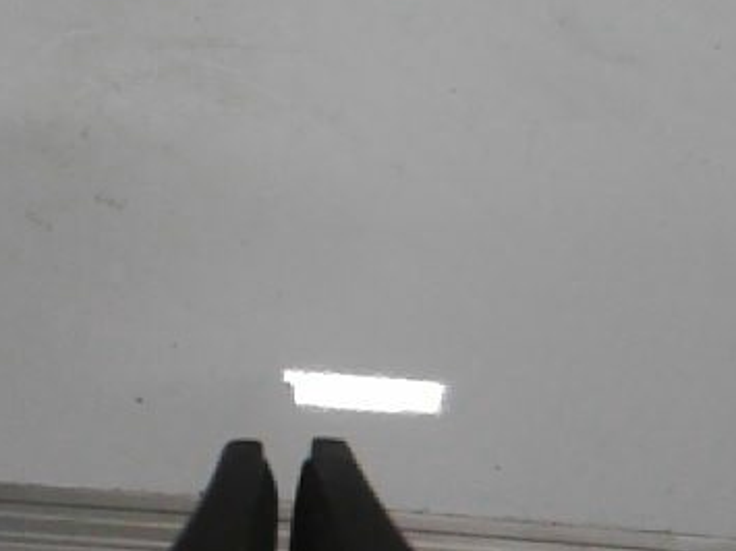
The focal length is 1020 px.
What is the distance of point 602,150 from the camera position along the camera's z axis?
0.178m

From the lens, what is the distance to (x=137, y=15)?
0.169m

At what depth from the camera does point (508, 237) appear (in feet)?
0.579

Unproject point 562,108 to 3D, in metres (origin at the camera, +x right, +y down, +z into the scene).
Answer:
(0.033, -0.029, 0.177)

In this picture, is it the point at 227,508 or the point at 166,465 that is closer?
the point at 227,508

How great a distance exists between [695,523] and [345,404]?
62 mm

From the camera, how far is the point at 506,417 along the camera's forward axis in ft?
0.578

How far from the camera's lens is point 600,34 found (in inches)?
7.02

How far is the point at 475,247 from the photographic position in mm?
176

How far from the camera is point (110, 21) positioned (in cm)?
16.8

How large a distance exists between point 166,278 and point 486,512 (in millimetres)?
66

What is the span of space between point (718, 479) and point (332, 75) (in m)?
0.094

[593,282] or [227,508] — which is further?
[593,282]

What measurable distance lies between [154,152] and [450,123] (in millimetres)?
51

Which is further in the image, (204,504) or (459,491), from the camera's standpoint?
(459,491)

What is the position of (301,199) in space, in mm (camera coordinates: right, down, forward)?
(-11, -13, 172)

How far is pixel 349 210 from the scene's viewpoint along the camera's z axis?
0.173 metres

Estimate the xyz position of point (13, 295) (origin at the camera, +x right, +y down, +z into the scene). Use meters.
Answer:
(-0.058, 0.003, 0.165)

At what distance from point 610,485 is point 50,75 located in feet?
0.383

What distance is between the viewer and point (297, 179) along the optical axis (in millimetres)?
172

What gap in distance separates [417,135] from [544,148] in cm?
2.2
